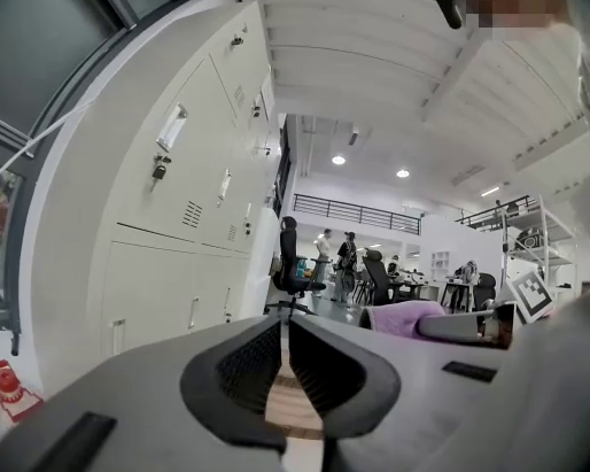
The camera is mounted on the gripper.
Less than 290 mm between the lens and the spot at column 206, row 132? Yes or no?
No
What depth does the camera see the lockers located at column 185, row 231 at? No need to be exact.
Looking through the camera, the lockers located at column 185, row 231 are about 414 mm away.
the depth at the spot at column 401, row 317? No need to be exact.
The distance between the camera and the spot at column 401, row 317 comes out to 203 mm.
